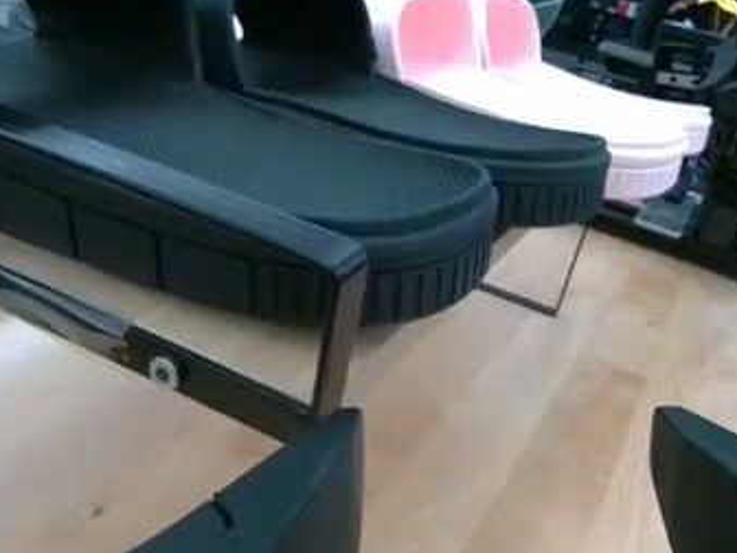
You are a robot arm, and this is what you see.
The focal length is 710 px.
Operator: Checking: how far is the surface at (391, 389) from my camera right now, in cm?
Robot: It's 40.9 cm away.
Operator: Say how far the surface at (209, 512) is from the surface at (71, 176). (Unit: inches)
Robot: Roughly 3.8 in.
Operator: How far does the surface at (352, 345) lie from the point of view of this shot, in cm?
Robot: Looks like 14.0 cm.
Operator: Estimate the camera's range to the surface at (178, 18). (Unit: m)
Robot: I'd say 0.234 m.
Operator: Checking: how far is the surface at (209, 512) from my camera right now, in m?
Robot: Its depth is about 0.072 m.
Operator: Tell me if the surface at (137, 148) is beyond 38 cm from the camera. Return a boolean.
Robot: false
